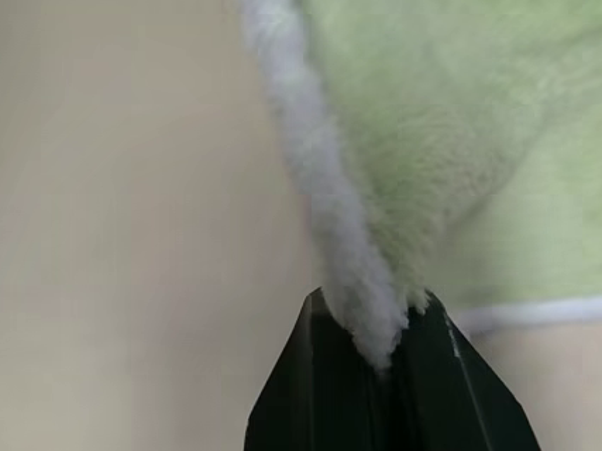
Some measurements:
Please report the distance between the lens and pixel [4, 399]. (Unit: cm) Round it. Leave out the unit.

11

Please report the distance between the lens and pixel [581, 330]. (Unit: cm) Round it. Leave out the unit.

17

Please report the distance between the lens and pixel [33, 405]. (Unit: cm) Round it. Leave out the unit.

12

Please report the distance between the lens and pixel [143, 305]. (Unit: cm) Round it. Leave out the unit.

13

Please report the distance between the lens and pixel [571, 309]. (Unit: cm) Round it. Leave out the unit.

17

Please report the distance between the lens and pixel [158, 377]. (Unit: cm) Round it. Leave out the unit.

12

